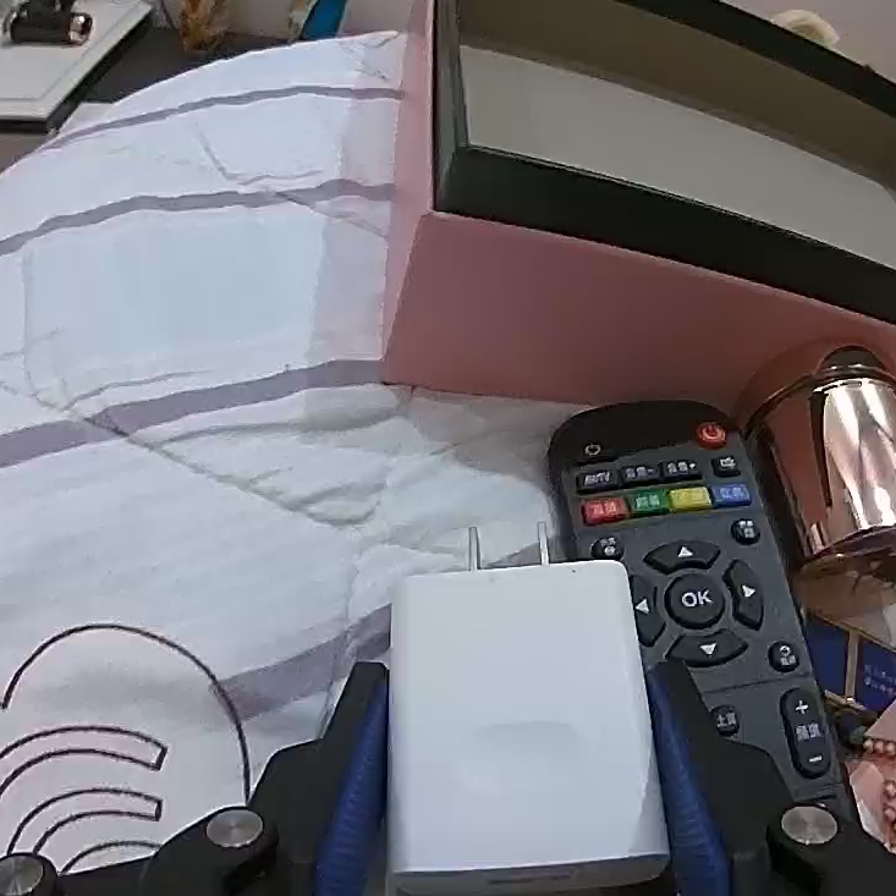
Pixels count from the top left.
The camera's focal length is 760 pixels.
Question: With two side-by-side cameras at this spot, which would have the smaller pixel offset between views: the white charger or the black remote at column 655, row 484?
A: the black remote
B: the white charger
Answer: A

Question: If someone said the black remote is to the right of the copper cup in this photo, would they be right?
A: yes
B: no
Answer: B

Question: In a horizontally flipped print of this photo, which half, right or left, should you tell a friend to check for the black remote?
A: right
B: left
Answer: B

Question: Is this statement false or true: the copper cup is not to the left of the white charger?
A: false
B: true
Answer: B

